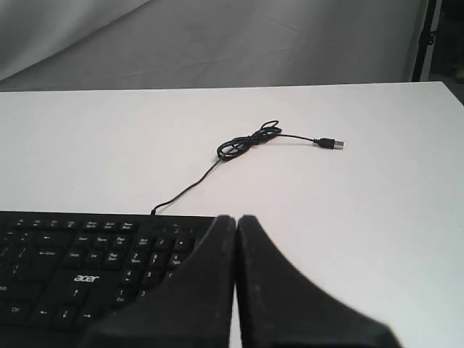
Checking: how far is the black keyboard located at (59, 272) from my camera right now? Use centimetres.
around 33.5 cm
